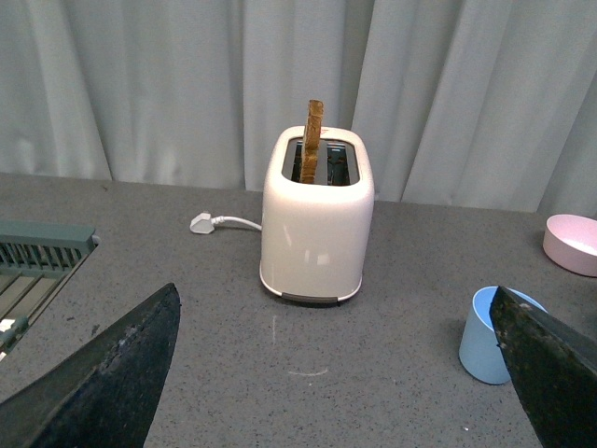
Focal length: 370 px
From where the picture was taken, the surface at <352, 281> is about 469 millimetres away.
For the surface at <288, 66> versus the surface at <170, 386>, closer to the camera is the surface at <170, 386>.
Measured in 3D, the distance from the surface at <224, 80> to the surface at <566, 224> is 636 millimetres.
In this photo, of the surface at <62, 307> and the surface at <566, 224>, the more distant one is the surface at <566, 224>.
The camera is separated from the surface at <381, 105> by 613 millimetres.
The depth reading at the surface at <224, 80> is 622 millimetres.
